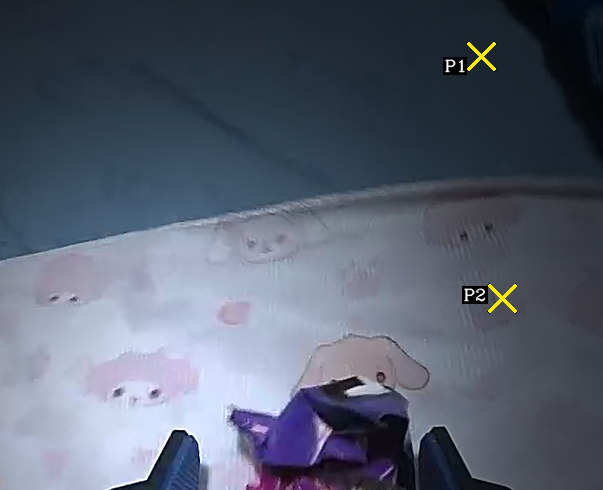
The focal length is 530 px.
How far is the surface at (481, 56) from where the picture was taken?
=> 21.2 cm
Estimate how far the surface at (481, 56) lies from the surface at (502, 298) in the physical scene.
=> 13.2 cm
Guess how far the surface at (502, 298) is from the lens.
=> 12.9 cm
